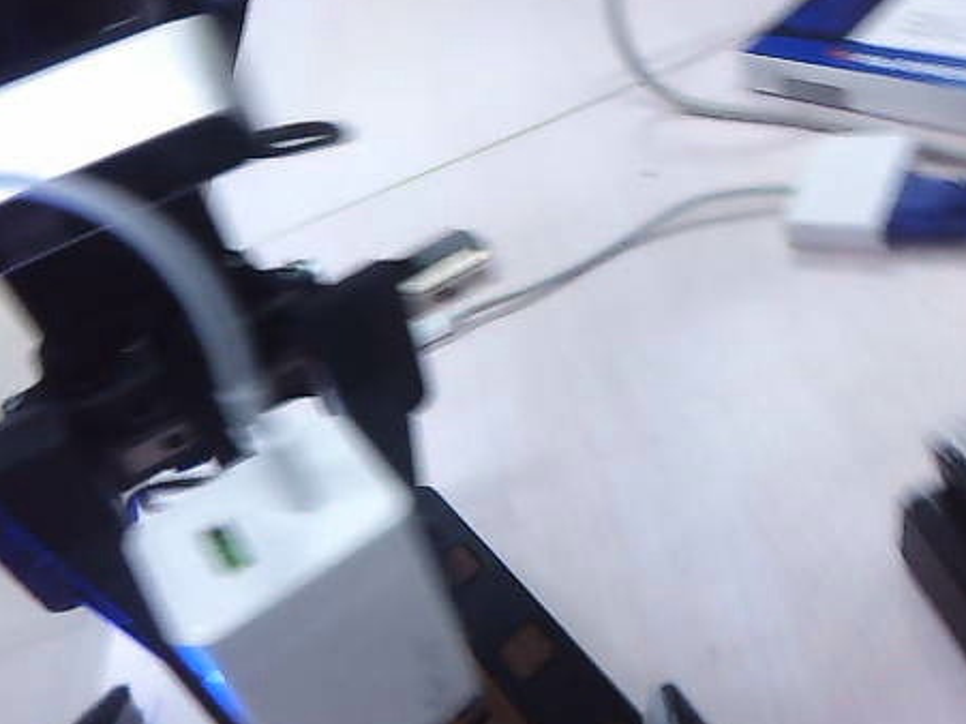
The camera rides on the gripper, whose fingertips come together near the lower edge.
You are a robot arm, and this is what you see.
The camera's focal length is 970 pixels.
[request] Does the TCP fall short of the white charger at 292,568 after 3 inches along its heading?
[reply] No.
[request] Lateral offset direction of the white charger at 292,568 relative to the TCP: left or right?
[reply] I'd say left.
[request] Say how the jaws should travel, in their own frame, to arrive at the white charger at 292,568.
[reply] Shift 1.0 inches left, 1.6 inches down and 2.3 inches forward.
